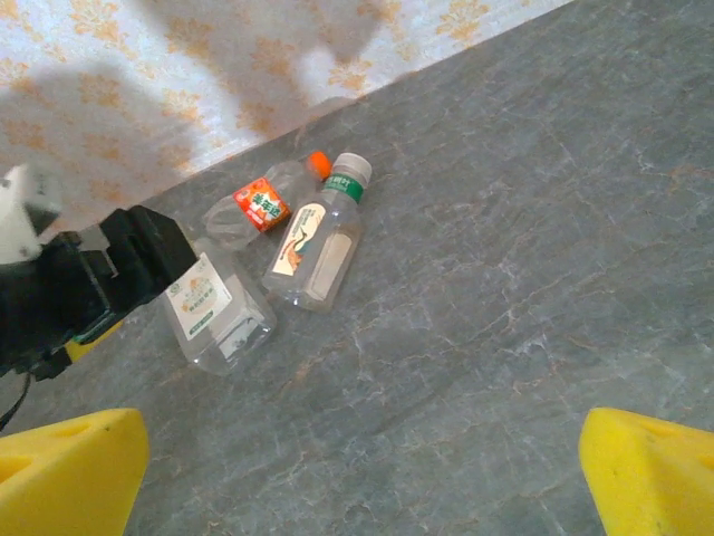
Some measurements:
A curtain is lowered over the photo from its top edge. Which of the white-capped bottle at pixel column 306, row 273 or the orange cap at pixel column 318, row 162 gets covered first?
the orange cap

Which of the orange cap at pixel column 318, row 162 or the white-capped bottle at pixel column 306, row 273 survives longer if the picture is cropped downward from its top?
the white-capped bottle

